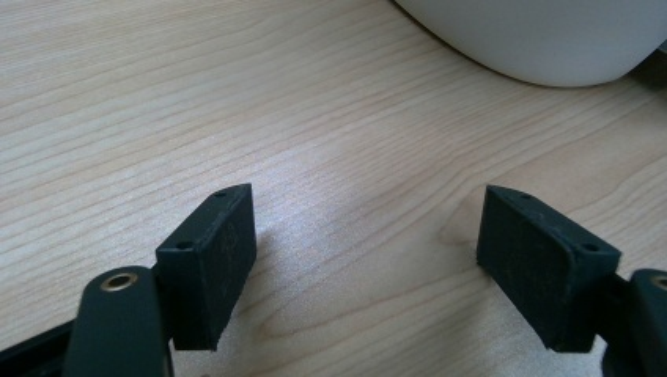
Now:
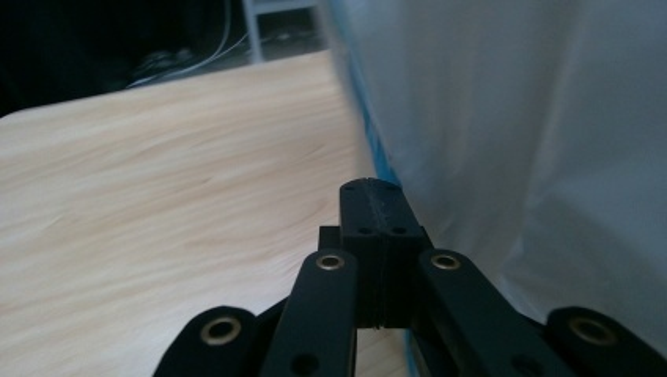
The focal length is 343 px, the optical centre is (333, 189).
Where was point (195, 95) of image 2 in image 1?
out of view
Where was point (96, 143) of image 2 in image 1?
out of view
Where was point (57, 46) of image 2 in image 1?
out of view
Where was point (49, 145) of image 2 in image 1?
out of view
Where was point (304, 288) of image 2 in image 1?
on the gripper
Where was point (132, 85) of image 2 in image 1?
out of view
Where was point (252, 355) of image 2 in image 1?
on the gripper
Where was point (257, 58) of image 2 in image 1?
out of view
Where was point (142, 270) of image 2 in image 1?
out of view
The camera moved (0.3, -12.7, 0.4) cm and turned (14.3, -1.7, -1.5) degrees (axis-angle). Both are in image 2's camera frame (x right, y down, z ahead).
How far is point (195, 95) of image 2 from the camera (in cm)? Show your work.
Match in image 1: out of view, so can't triangulate
Depth by eye ≈ 35.4 cm
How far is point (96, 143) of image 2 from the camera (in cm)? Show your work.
Match in image 1: out of view, so can't triangulate
Depth by eye ≈ 29.8 cm
